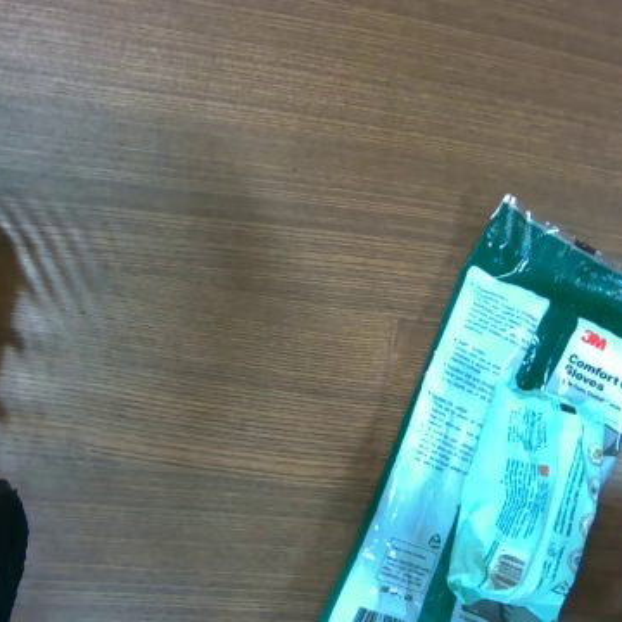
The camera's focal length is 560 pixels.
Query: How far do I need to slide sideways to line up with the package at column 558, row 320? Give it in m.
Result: For the package at column 558, row 320: 0.126 metres to the right.
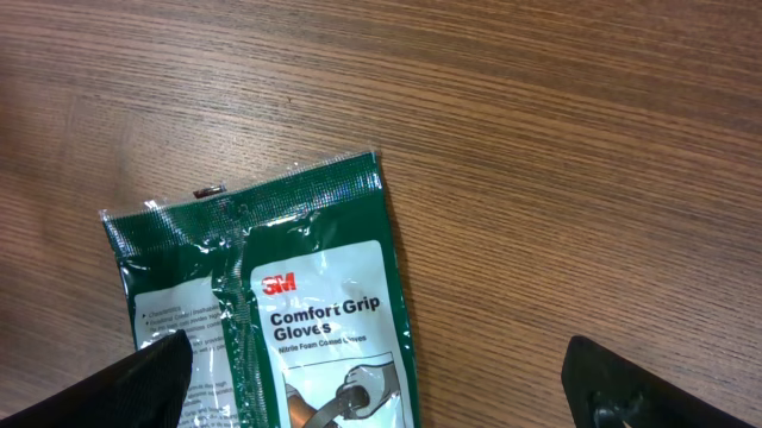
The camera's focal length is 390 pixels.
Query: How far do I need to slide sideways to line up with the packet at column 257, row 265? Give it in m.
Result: For the packet at column 257, row 265: 0.054 metres to the left.
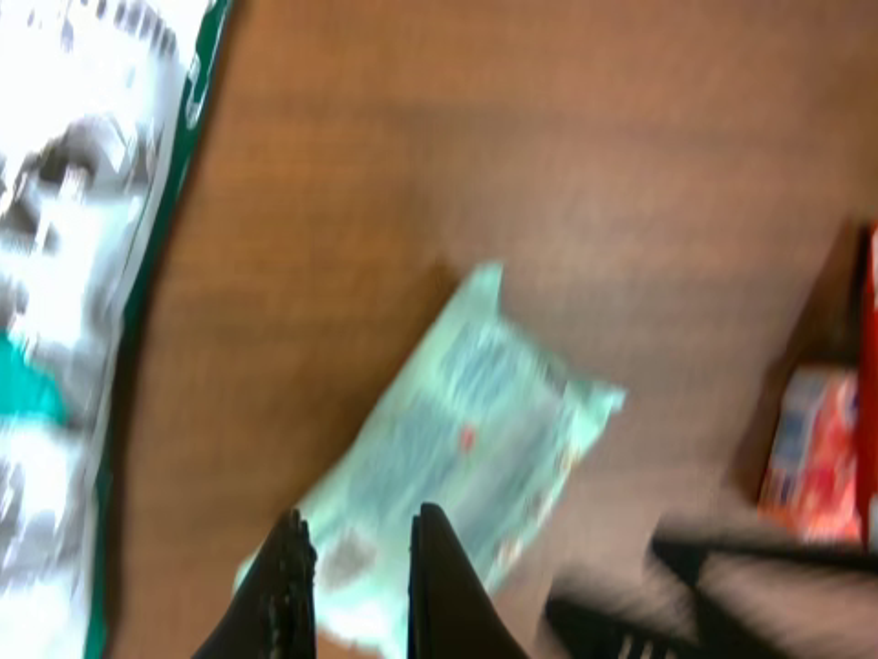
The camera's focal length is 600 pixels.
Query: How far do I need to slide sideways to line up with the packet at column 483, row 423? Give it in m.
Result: For the packet at column 483, row 423: 0.034 metres to the right.
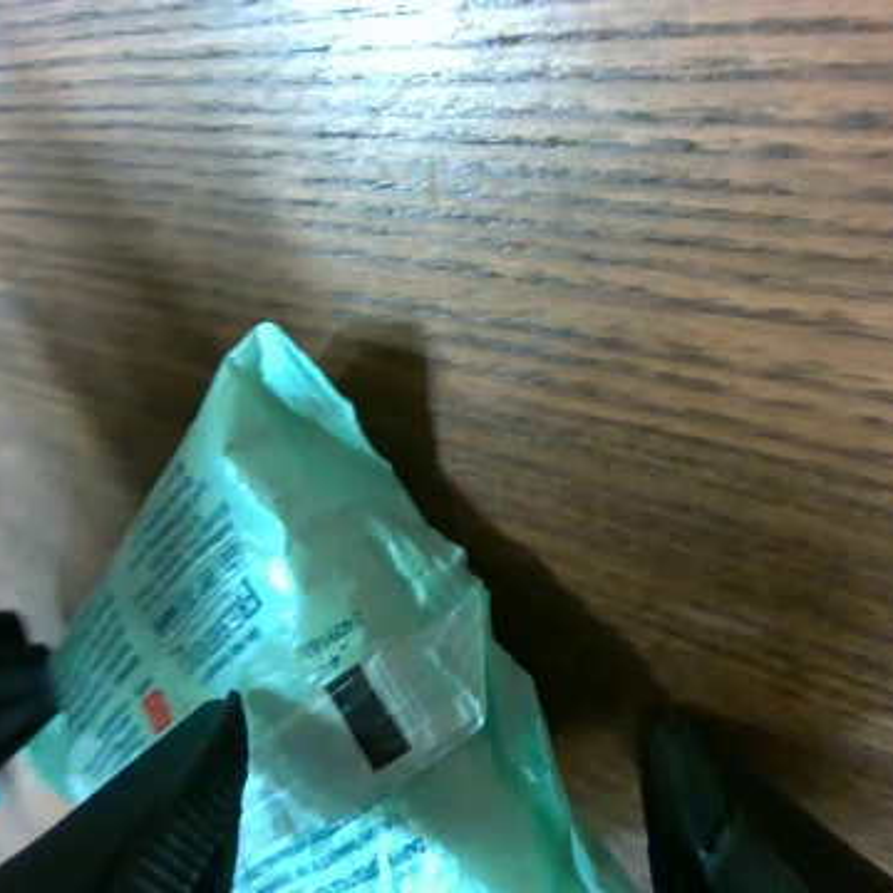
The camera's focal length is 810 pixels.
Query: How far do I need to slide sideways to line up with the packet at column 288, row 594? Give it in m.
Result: For the packet at column 288, row 594: 0.017 metres to the left.
